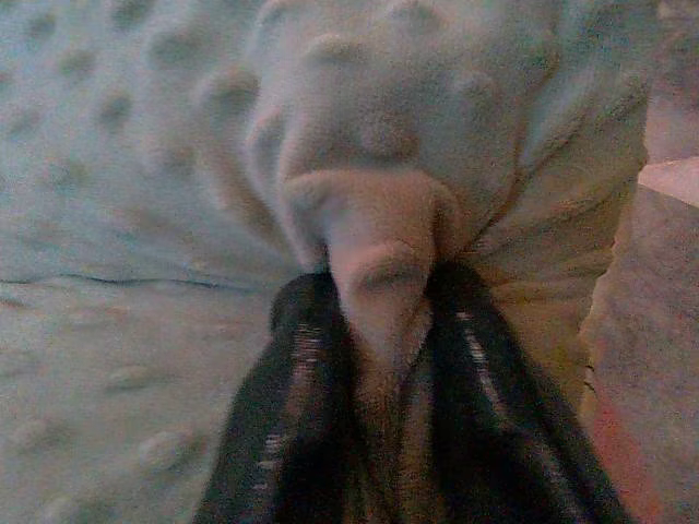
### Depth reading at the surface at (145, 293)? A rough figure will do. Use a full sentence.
Judging by eye, the surface at (145, 293) is 11 cm from the camera.

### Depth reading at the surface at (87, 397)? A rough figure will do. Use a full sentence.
Judging by eye, the surface at (87, 397) is 9 cm from the camera.

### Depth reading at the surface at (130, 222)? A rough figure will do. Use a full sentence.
Judging by eye, the surface at (130, 222) is 10 cm from the camera.

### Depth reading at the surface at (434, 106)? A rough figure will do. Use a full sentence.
Judging by eye, the surface at (434, 106) is 8 cm from the camera.

